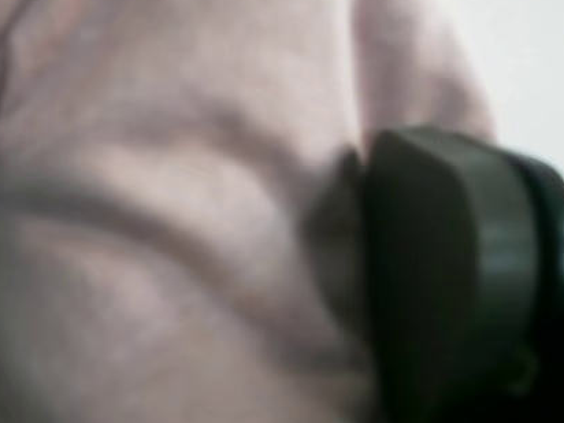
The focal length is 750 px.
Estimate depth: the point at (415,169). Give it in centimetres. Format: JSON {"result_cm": 8.8}
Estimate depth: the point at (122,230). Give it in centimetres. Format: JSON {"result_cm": 9.7}
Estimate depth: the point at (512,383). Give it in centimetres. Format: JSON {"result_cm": 8.1}
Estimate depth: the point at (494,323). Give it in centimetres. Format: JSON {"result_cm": 7.7}
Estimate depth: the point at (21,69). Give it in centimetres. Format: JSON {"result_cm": 10.3}
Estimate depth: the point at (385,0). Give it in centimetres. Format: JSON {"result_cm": 11.2}
